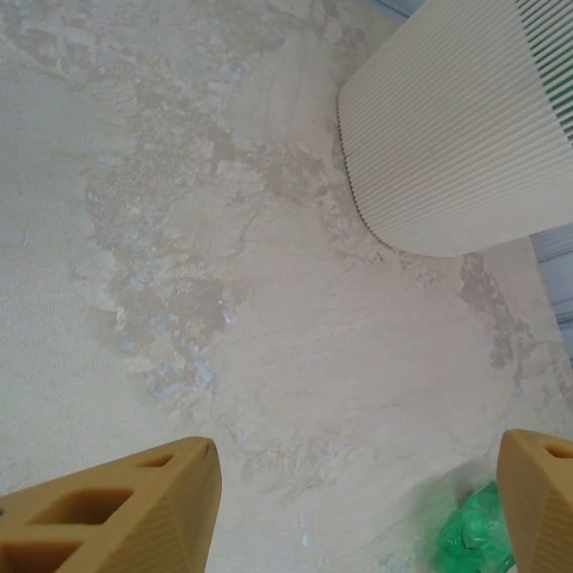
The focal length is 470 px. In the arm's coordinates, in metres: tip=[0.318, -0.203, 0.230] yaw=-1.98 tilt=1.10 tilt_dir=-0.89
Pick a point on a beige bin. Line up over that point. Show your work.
Beige bin: pixel (503, 122)
Going straight down, the gripper lands at: (69, 482)
Error right in the image ~ 0.179 m
Error up in the image ~ 0.241 m
Image right, in the arm's axes = (cos(yaw), sin(yaw)) = (cos(-1.98), sin(-1.98)) = (-0.398, -0.917)
Image up, in the arm's axes = (-sin(yaw), cos(yaw)) = (0.917, -0.398)
Move = error right * image right + error up * image up = 0.179 * (-0.398, -0.917) + 0.241 * (0.917, -0.398) = (0.150, -0.260) m
New position = tip + move = (0.318, -0.203) + (0.150, -0.260) = (0.468, -0.463) m
Distance to move = sqrt(0.150**2 + (-0.260)**2) = 0.300 m
Lined up before the move (within 0.02 m)? 0.300 >= 0.02, so no
